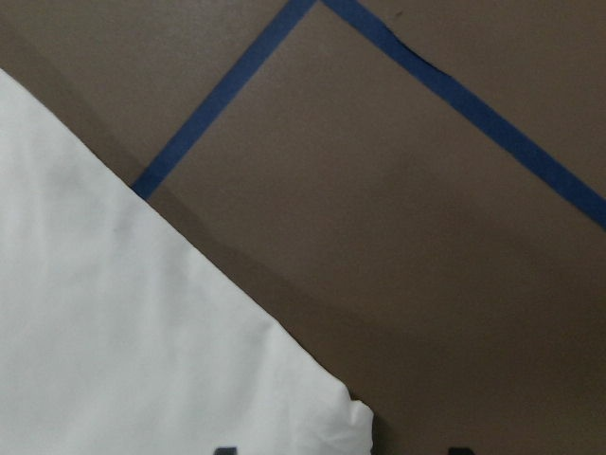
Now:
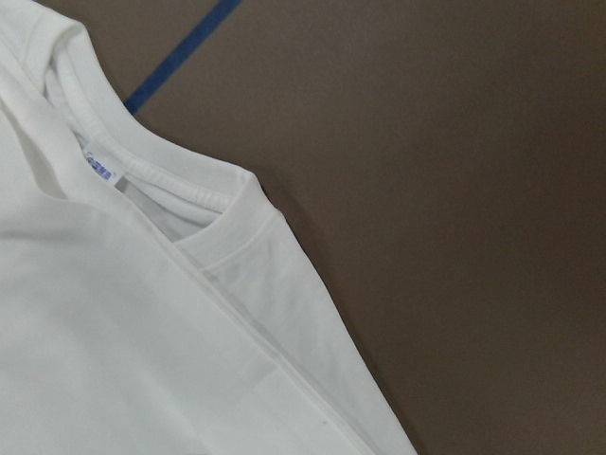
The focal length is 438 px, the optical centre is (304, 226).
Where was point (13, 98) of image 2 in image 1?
out of view
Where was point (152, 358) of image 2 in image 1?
out of view
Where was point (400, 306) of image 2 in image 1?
out of view
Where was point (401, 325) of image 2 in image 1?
out of view
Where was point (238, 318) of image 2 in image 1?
out of view
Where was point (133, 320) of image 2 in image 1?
out of view
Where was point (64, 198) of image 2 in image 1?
out of view
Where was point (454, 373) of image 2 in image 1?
out of view
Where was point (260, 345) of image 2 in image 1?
out of view
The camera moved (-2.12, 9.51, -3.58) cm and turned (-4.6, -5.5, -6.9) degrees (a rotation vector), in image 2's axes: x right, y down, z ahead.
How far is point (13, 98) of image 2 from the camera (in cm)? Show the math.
Match in image 1: out of view, so can't triangulate
Depth by eye: about 27.6 cm
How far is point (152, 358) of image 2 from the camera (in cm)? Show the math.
Match in image 1: out of view, so can't triangulate
Depth by eye: about 25.6 cm
